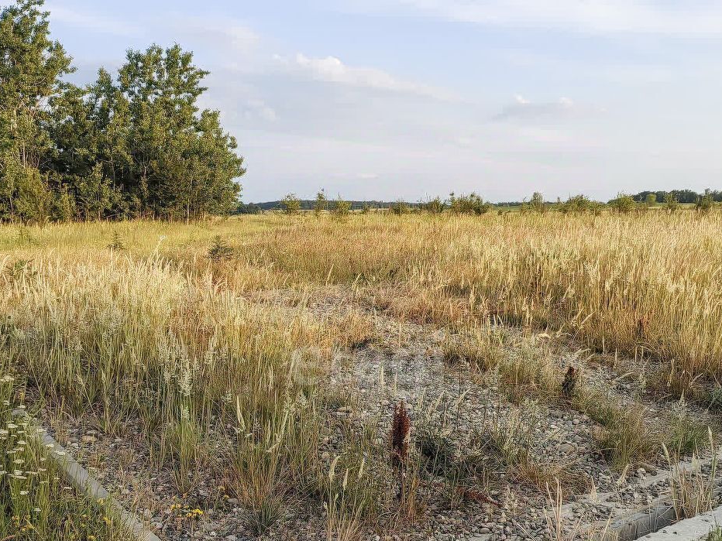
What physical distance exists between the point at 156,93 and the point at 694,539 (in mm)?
35678

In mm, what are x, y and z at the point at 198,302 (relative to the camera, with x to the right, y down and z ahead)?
(-1685, 331, 5539)

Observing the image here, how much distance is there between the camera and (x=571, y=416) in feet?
12.4

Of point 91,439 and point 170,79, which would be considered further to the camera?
point 170,79

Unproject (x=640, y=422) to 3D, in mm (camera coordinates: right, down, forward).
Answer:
(1835, 1003, 3454)

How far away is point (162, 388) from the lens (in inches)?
141

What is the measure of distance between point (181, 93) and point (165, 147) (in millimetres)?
6422

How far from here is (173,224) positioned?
76.7ft

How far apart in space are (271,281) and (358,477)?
593 centimetres

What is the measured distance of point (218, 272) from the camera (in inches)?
341

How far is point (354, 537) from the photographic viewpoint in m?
2.43

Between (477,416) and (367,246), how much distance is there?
25.8 ft

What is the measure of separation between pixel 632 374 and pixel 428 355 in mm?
1826

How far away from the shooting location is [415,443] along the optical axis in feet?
10.2

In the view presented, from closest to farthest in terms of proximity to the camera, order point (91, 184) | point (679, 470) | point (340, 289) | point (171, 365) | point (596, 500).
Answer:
point (596, 500), point (679, 470), point (171, 365), point (340, 289), point (91, 184)

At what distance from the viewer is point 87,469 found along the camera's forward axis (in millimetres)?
2827

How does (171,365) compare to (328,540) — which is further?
(171,365)

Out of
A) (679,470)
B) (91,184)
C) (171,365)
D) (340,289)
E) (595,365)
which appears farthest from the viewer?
(91,184)

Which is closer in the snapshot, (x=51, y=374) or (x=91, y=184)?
(x=51, y=374)

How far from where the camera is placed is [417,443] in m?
3.12

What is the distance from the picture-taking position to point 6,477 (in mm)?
2601

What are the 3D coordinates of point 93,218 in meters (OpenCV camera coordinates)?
(-13.40, -2.60, 26.77)

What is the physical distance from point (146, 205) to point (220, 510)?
92.9 feet
